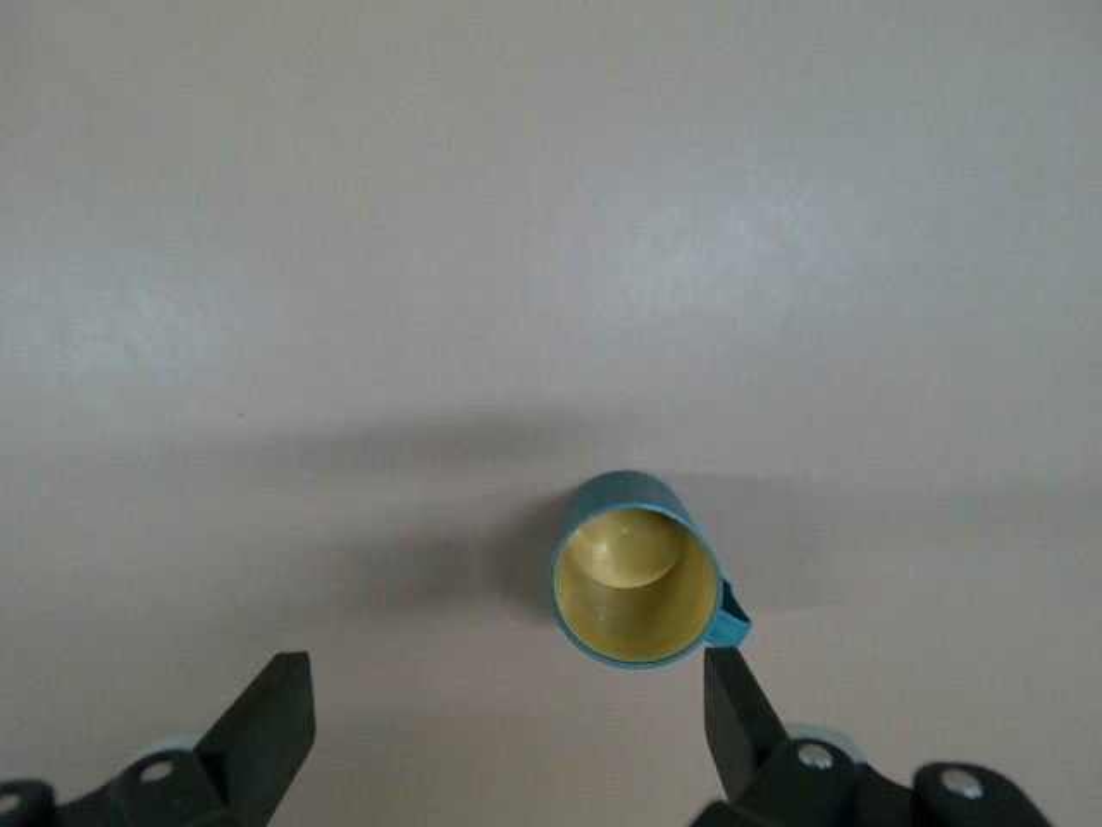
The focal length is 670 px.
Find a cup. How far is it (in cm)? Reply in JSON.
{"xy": [641, 593], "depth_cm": 40.2}
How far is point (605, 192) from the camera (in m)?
0.383
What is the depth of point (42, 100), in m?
0.397
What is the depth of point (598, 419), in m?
0.399
